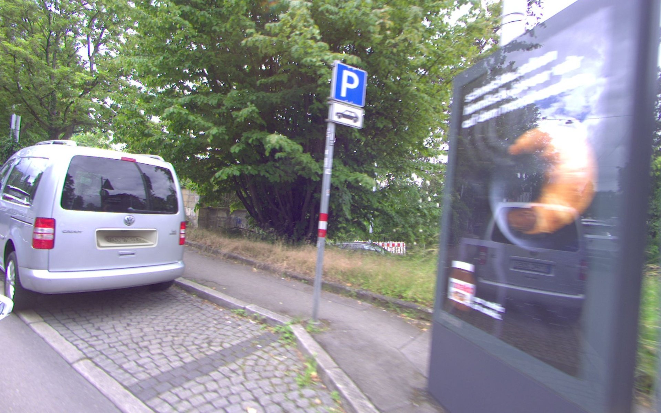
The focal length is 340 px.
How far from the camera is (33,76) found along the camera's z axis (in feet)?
51.1

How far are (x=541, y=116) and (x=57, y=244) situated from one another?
4.36 m

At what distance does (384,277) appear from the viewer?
5151mm

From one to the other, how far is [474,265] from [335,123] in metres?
2.26

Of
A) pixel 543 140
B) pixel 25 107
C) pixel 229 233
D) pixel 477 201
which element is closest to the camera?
pixel 543 140

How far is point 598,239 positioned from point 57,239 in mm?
4432

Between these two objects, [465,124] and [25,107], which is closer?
[465,124]

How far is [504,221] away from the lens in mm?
2174

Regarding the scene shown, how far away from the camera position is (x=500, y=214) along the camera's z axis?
7.23ft

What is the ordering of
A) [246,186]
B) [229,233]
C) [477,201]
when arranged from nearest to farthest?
[477,201] < [229,233] < [246,186]

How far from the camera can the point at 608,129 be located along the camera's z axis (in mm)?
1550

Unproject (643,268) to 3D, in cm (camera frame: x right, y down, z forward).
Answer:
(135, 22, 147)

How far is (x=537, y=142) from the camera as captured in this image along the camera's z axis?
1943 millimetres

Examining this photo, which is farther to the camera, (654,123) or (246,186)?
(246,186)

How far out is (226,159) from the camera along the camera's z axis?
8820 millimetres

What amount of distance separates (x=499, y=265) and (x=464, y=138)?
0.99 meters

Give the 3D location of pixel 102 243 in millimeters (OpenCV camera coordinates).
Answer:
(-2382, 272, 3522)

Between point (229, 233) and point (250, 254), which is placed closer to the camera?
point (250, 254)

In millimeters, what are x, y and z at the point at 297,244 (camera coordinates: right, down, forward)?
(-829, 658, 8138)

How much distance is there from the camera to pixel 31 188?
142 inches

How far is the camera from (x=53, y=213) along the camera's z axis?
3433 millimetres

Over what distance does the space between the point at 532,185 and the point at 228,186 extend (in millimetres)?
9431

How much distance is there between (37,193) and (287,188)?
17.8 ft
